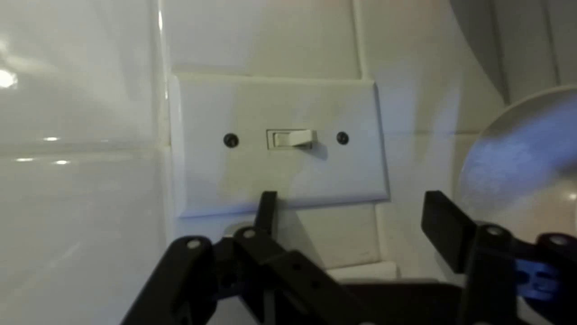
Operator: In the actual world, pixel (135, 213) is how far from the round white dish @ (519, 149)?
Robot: 7.9 inches
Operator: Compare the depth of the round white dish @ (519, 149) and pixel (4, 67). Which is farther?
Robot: the round white dish @ (519, 149)
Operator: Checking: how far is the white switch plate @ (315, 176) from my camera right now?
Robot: 6.9 inches
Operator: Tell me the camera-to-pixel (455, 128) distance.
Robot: 8.4 inches
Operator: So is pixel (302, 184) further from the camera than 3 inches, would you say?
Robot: yes
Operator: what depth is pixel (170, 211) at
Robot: 6.1 inches
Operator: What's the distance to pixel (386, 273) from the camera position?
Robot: 7.2 inches
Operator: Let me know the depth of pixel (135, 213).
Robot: 5.9 inches
